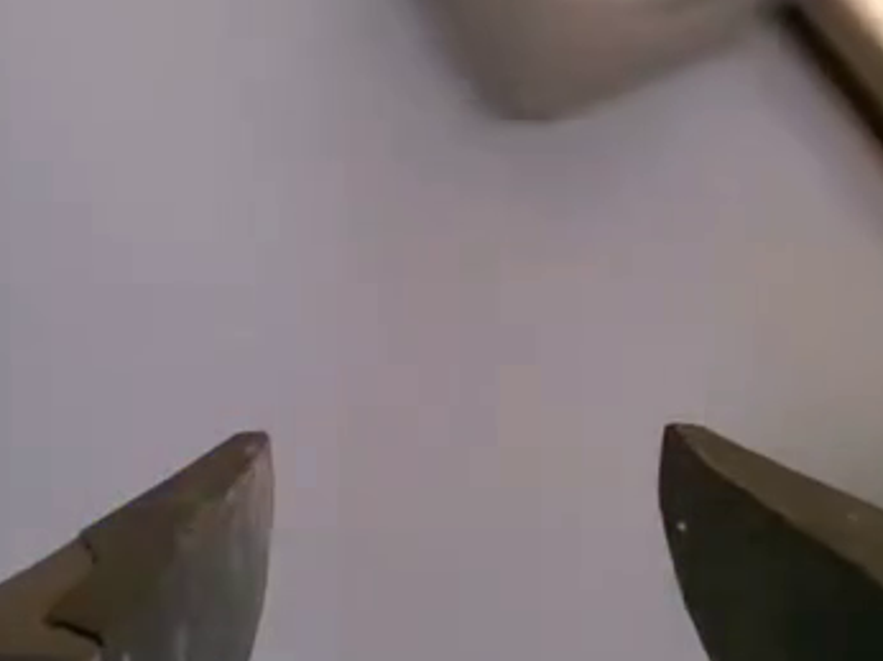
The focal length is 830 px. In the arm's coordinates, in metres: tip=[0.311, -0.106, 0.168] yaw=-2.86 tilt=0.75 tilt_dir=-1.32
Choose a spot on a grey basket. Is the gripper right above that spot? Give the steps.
Grey basket: at (567, 31)
Going straight down, the gripper lands at: (396, 595)
Offset right in the image ≈ 0.055 m
Offset up in the image ≈ 0.172 m
Image right, in the arm's axes = (cos(yaw), sin(yaw)) = (cos(-2.86), sin(-2.86)) = (-0.961, -0.278)
Image up, in the arm's axes = (-sin(yaw), cos(yaw)) = (0.278, -0.961)
Move = offset right × image right + offset up × image up = 0.055 × (-0.961, -0.278) + 0.172 × (0.278, -0.961) = (-0.005, -0.181) m
New position = tip + move = (0.311, -0.106) + (-0.005, -0.181) = (0.306, -0.287) m
Distance to move = √((-0.005)² + (-0.181)²) = 0.181 m
Lined up (within 0.02 m)? 0.181 ≥ 0.02, so no
